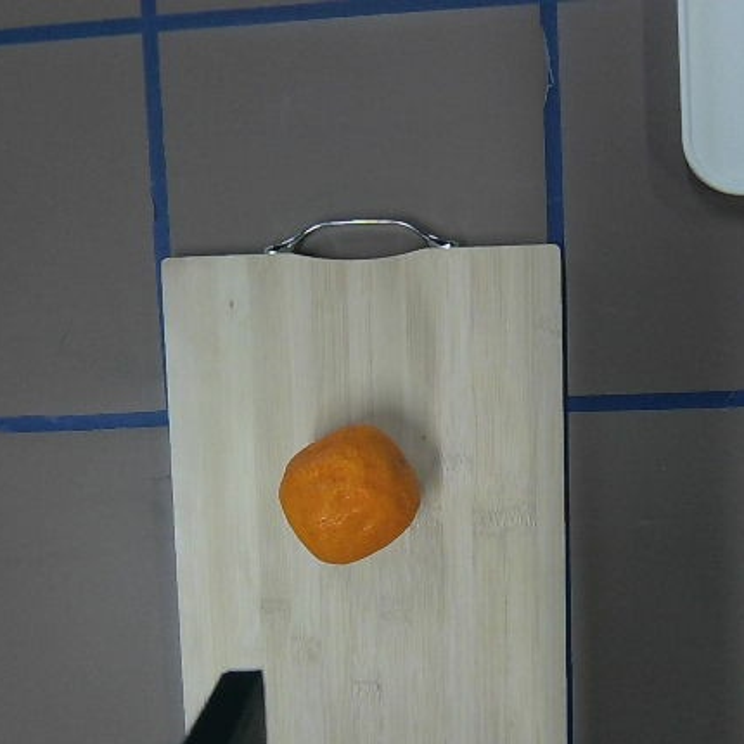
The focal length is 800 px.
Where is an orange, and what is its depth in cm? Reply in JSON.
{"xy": [350, 493], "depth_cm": 42.3}
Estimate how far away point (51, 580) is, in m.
0.53
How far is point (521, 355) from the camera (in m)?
0.48
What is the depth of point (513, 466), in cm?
48.3
